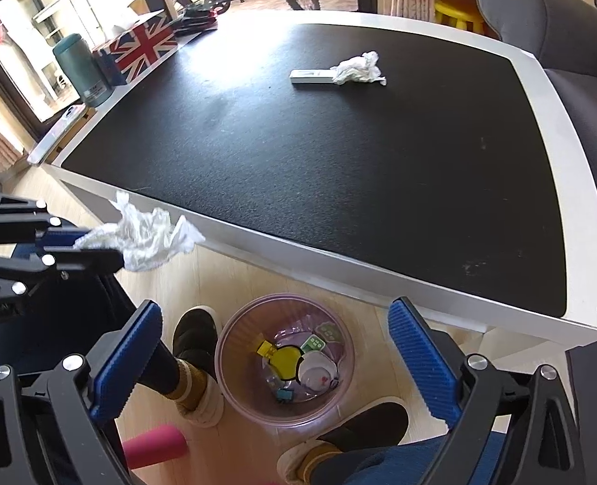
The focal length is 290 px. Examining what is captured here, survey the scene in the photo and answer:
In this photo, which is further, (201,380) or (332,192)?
(201,380)

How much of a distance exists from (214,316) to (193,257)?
0.635ft

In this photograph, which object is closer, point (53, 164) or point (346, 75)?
point (346, 75)

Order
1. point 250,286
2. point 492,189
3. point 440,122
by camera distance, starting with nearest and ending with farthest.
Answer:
point 492,189 → point 440,122 → point 250,286

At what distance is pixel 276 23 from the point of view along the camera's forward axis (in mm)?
461

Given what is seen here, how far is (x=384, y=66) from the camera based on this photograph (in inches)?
12.96

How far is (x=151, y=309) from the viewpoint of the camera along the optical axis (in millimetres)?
99

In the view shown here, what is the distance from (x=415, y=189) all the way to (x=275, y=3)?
2.182 m

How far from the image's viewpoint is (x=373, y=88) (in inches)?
11.97

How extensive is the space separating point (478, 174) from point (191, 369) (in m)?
0.548

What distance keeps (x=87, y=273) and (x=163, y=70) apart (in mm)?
463

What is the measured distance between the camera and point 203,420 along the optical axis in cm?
50.1

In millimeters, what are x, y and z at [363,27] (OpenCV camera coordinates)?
(129, -382, 409)

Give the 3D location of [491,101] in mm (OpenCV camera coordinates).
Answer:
(250, -171, 276)

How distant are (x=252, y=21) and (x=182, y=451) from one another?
0.969m

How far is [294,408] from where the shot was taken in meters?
0.508

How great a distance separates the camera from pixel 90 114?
1.277 feet

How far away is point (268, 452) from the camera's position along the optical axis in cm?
49.8

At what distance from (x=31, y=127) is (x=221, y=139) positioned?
1.935m

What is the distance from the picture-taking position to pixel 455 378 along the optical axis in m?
0.070

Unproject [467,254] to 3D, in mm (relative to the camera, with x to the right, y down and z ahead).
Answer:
(129, 11, 195)

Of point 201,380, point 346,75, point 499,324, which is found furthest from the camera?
point 201,380
